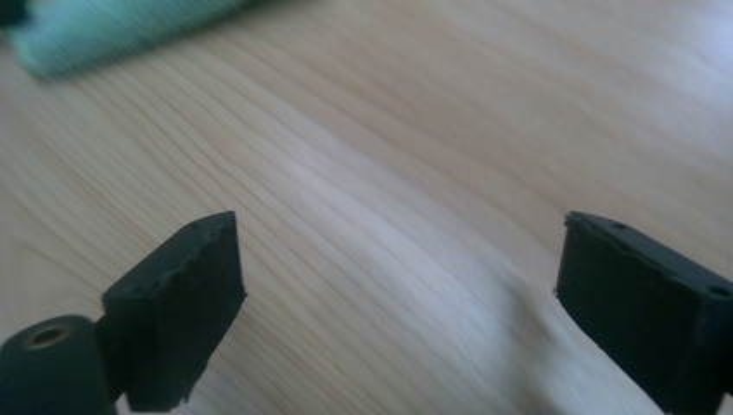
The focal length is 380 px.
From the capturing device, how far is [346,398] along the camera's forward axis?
0.355ft

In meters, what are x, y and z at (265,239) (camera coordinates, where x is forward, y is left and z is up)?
(0.133, 0.036, -0.011)

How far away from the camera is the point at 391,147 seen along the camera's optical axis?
146 millimetres

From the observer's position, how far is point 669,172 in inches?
5.19

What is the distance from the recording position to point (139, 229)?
5.49 inches

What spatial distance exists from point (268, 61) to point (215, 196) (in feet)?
0.237

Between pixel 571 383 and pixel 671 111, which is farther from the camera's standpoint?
pixel 671 111

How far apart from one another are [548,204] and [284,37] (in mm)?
141

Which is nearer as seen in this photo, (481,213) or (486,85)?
(481,213)

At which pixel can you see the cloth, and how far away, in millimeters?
(104, 30), 180 millimeters

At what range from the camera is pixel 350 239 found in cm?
13.0

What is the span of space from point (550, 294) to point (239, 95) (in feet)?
0.477

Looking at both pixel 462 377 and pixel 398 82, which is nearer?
pixel 462 377

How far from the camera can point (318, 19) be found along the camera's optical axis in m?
0.185

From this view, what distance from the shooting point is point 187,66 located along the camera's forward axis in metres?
0.178

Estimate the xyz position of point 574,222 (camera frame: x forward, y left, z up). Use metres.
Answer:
(0.087, -0.049, -0.004)

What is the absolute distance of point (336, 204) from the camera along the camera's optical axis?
0.137m

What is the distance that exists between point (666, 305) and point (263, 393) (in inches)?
4.01
